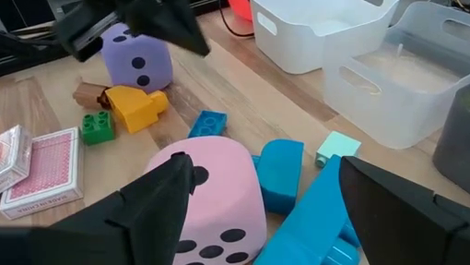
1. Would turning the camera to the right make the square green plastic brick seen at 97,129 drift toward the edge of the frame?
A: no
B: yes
B
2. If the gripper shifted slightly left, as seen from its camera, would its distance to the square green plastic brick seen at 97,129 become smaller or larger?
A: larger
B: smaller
B
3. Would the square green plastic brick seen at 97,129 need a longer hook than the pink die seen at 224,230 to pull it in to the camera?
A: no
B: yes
B
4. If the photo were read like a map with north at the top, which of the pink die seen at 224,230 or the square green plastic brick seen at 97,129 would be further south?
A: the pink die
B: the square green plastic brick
A
